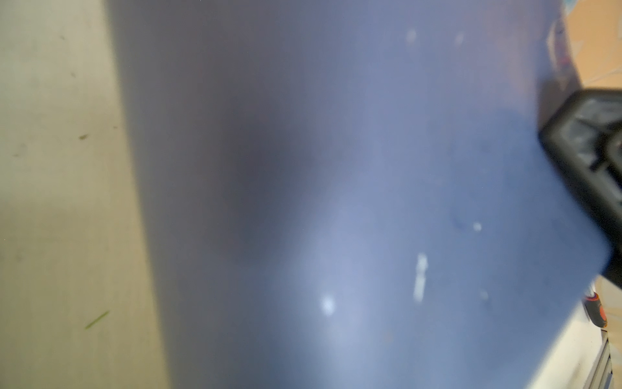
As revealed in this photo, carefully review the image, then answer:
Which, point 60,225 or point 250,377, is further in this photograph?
point 250,377

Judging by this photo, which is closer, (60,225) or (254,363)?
(60,225)

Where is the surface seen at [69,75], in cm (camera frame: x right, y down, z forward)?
(-7.8, -3.6, 7.0)

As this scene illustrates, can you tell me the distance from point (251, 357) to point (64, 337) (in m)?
0.059

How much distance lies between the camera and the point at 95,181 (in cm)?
7.1

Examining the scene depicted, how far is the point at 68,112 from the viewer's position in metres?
0.069

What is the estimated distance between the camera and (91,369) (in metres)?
0.066

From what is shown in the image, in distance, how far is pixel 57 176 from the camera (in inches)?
2.61

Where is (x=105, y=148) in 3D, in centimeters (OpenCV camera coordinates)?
(-6.9, -1.4, 7.3)

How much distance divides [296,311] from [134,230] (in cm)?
6.7

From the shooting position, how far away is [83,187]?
0.069m

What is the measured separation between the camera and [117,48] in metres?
0.077

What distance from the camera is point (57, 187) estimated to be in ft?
0.217

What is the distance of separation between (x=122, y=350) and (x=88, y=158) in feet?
0.195

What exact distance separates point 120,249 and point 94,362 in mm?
32

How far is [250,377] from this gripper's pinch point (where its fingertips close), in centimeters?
3.0

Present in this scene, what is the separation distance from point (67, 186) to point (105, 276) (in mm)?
29

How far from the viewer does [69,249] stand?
0.217 feet

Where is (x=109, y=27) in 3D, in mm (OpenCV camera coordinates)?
(-71, -55, 76)

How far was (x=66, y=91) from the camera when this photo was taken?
0.226ft

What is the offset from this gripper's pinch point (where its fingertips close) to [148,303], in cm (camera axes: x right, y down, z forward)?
(-5.6, -1.5, -1.9)

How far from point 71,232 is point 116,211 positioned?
12 millimetres
